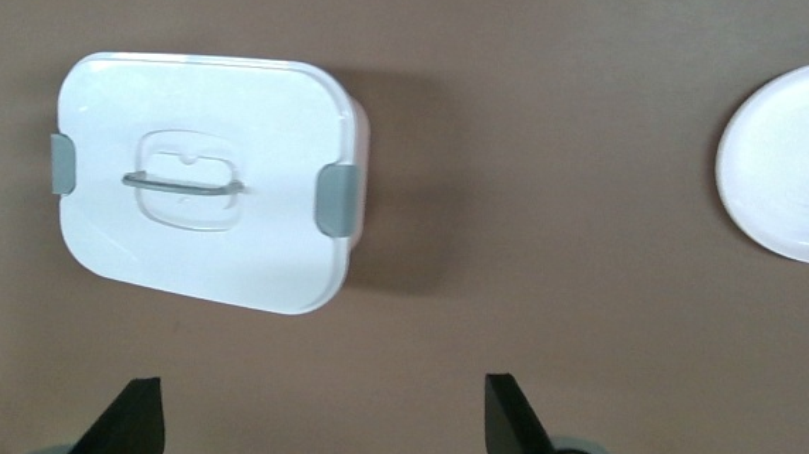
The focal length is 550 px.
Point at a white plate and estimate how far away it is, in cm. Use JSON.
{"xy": [763, 153], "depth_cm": 51.4}
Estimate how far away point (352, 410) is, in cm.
69.3
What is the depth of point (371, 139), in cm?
63.6
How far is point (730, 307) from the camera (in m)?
0.545
